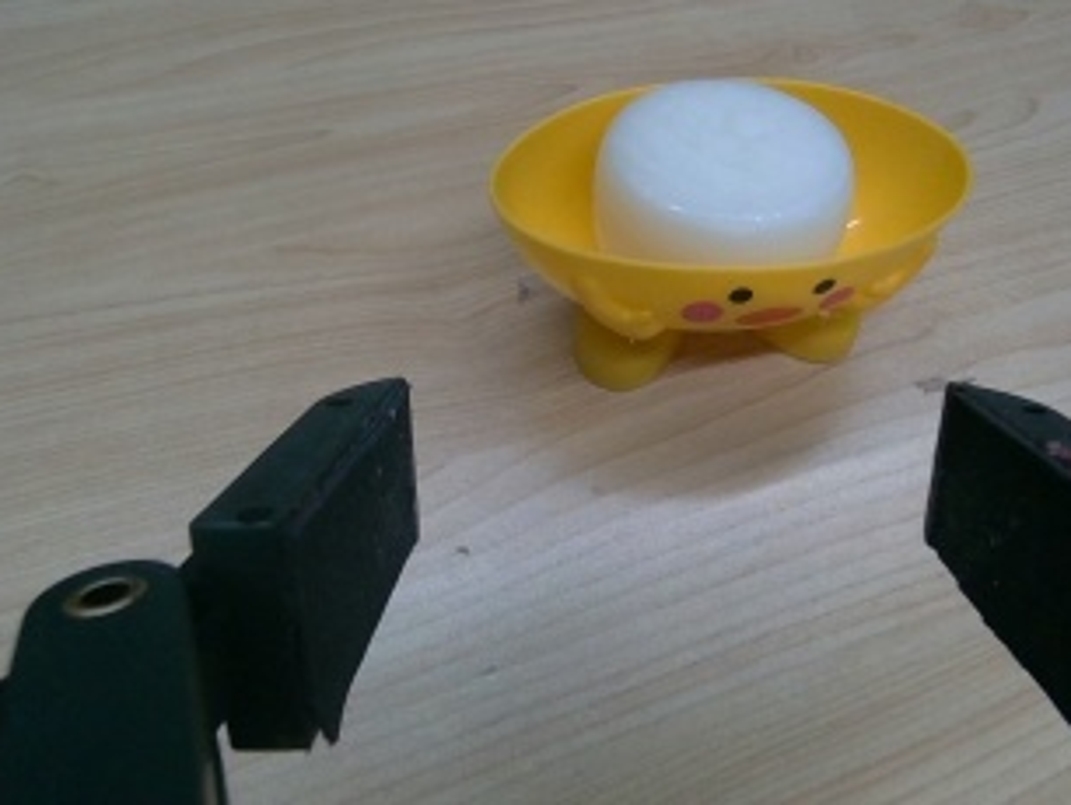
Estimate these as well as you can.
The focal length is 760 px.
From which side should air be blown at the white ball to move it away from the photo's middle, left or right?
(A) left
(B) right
A
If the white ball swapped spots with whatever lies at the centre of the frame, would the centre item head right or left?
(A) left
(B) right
B
